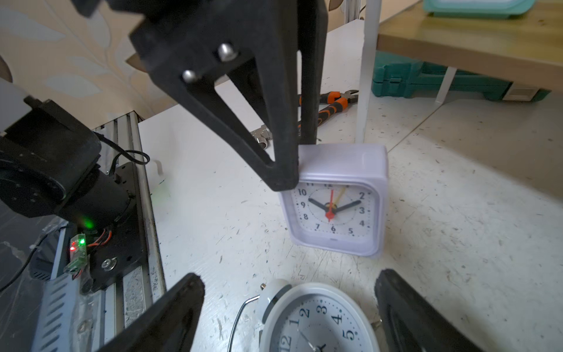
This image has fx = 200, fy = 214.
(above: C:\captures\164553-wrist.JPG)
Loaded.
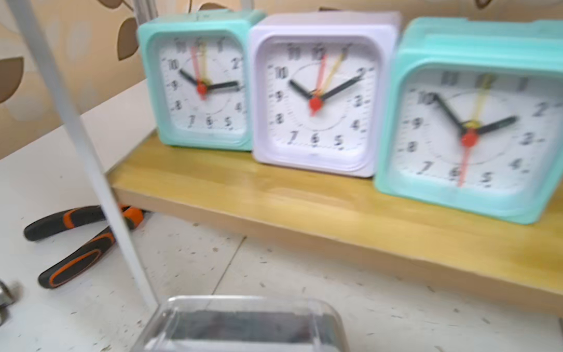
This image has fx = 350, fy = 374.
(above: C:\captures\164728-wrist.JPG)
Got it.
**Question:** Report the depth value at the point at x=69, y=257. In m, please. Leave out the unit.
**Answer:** 0.318

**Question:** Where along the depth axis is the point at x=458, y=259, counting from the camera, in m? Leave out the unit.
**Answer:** 0.136

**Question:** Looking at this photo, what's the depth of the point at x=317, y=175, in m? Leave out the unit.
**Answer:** 0.178

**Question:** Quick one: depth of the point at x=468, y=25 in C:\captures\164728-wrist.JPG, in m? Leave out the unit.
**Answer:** 0.137

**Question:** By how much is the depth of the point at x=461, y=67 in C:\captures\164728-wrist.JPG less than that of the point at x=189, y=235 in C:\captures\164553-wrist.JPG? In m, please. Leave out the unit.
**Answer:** 0.129

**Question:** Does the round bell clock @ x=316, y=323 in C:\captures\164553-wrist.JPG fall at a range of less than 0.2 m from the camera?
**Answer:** Yep

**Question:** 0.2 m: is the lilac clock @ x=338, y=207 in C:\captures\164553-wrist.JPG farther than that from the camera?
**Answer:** Nope

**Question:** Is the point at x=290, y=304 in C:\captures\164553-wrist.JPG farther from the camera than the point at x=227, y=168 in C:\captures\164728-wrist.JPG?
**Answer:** Nope

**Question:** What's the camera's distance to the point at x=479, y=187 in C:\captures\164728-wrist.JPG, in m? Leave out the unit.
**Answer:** 0.148

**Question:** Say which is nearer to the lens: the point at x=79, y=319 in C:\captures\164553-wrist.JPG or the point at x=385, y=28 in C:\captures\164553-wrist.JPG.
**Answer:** point at x=385, y=28 in C:\captures\164553-wrist.JPG

